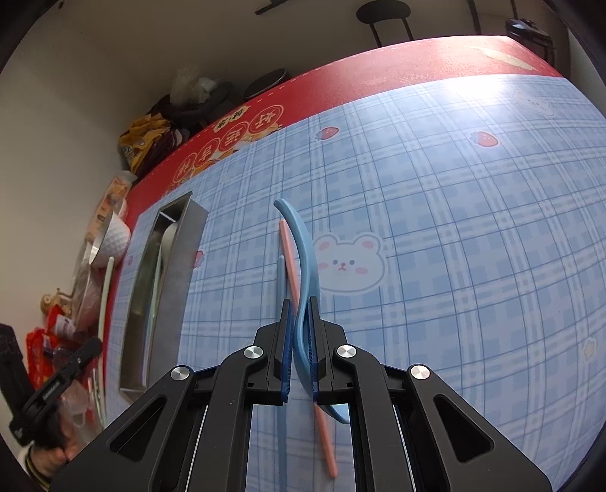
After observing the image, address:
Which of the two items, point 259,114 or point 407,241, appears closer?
point 407,241

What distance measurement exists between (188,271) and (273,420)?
19.4 cm

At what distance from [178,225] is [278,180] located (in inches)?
5.20

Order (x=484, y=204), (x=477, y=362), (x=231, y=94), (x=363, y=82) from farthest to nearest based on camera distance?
(x=231, y=94) → (x=363, y=82) → (x=484, y=204) → (x=477, y=362)

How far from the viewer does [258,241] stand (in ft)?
0.76

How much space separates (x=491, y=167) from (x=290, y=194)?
20.0 centimetres

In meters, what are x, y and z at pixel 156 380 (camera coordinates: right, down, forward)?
(-0.151, 0.137, 0.186)

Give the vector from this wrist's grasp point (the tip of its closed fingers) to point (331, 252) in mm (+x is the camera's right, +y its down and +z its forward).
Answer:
(25, -36, 58)

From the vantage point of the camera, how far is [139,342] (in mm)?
249

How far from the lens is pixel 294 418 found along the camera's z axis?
5.57 inches

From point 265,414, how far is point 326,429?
5.3 centimetres

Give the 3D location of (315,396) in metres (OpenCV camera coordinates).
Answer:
(0.005, 0.048, 0.066)

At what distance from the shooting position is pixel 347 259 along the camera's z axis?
0.582ft

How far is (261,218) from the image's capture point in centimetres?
24.5

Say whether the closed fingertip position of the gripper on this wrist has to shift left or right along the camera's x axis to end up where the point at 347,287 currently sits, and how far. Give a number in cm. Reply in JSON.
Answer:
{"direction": "right", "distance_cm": 3.4}

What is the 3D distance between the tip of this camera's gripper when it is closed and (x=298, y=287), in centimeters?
5.5

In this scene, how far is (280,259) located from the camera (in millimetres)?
207

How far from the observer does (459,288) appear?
126 mm

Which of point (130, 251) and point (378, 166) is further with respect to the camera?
point (130, 251)

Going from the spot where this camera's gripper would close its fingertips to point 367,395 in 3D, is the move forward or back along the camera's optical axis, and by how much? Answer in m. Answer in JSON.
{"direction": "back", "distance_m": 0.072}

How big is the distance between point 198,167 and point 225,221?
0.20 metres

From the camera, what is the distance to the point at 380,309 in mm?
150

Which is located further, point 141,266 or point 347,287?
point 141,266

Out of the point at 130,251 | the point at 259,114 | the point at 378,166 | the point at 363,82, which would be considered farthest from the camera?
the point at 130,251

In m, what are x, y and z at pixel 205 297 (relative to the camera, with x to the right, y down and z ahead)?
(-0.103, 0.051, 0.239)

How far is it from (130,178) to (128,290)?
22.94 inches

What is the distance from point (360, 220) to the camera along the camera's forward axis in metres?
0.19
